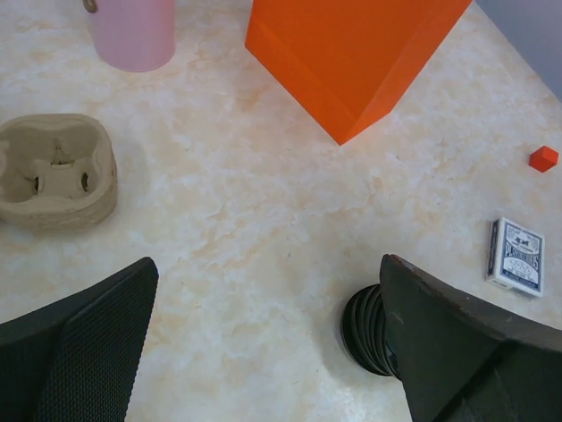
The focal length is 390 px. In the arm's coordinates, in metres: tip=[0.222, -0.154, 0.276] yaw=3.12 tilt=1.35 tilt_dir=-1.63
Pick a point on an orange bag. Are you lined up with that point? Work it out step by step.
Orange bag: at (344, 51)
Going straight down, the gripper lands at: (214, 354)
Gap right in the picture ~ 0.113 m
Gap up in the picture ~ 0.310 m
Picture right, in the arm's axes = (cos(yaw), sin(yaw)) = (cos(3.12), sin(3.12)) = (-1.000, 0.022)
Picture up, in the arm's axes = (-sin(yaw), cos(yaw)) = (-0.022, -1.000)
Move = gap right * picture right + gap up * picture up = 0.113 * (-1.000, 0.022) + 0.310 * (-0.022, -1.000) = (-0.120, -0.308) m
New position = tip + move = (0.222, -0.154) + (-0.120, -0.308) = (0.102, -0.462) m
Length of the move = sqrt((-0.120)**2 + (-0.308)**2) = 0.331 m
Lined up (within 0.02 m)? 0.331 >= 0.02, so no
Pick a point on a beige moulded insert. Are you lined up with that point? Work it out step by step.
Beige moulded insert: at (26, 173)
Going straight down, the gripper lands at: (214, 354)
Gap right in the picture ~ -0.193 m
Gap up in the picture ~ 0.148 m
Picture right, in the arm's axes = (cos(yaw), sin(yaw)) = (cos(3.12), sin(3.12)) = (-1.000, 0.022)
Picture up, in the arm's axes = (-sin(yaw), cos(yaw)) = (-0.022, -1.000)
Move = gap right * picture right + gap up * picture up = -0.193 * (-1.000, 0.022) + 0.148 * (-0.022, -1.000) = (0.190, -0.152) m
New position = tip + move = (0.222, -0.154) + (0.190, -0.152) = (0.412, -0.306) m
Length of the move = sqrt(0.190**2 + (-0.152)**2) = 0.243 m
Lined up (within 0.02 m)? 0.243 >= 0.02, so no
